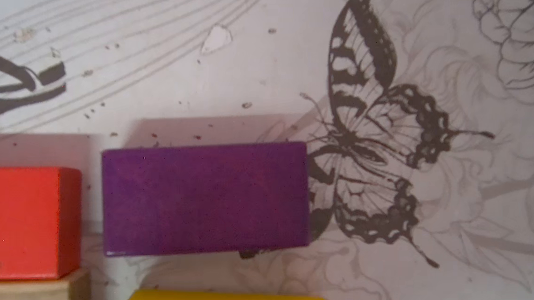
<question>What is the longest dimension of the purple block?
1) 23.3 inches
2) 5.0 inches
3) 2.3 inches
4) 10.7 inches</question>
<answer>3</answer>
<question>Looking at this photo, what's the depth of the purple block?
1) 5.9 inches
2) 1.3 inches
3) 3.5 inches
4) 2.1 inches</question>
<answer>3</answer>
